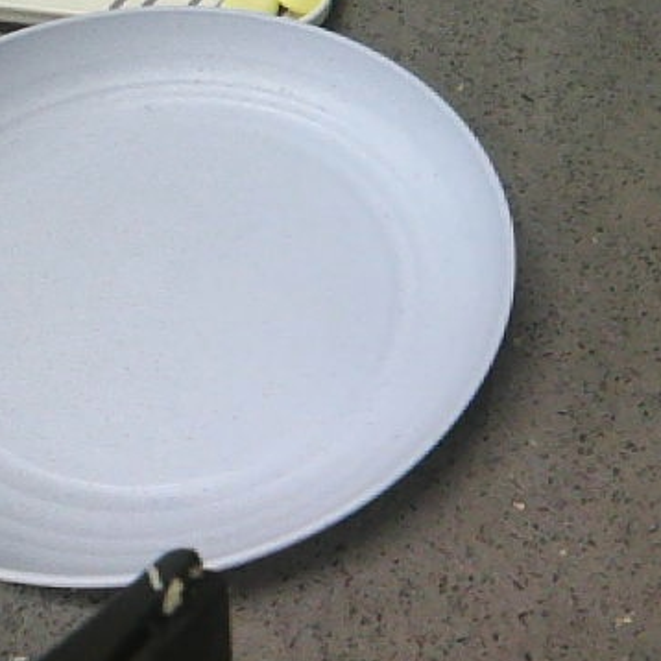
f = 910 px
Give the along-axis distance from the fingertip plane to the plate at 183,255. Around 21.4 cm to go.
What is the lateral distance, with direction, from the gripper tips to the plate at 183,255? Roughly 9.2 cm left.
